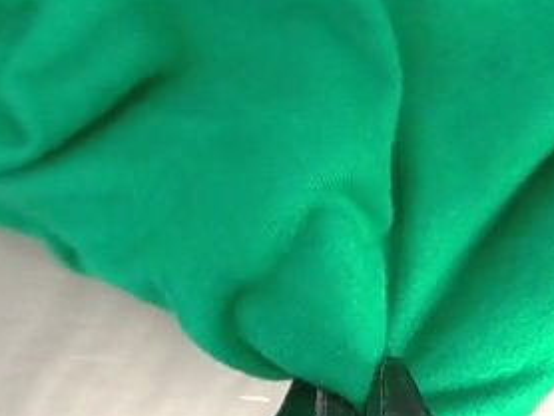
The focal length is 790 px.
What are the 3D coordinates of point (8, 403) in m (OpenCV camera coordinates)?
(-0.069, 0.051, 0.209)

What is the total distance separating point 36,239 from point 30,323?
0.90 inches

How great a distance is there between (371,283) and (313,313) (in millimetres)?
11

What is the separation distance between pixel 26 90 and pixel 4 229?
4.8 centimetres

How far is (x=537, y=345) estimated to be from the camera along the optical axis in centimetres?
13.1

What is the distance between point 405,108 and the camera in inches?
5.87

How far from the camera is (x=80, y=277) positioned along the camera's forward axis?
20.6 centimetres

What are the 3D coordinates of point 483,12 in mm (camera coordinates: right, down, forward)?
(39, -37, 147)

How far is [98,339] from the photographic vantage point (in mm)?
211

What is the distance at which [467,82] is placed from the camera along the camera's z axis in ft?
0.47

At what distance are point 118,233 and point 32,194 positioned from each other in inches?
0.85

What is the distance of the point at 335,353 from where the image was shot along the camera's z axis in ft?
0.41

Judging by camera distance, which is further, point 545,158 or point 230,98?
point 230,98

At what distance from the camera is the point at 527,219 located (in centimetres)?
13.5

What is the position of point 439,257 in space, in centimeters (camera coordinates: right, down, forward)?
(2.9, 0.9, 13.6)

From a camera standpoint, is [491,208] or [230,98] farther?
[230,98]

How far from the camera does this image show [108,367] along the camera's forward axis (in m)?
0.21

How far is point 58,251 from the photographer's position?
0.20 m

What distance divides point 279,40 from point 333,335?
6.4cm
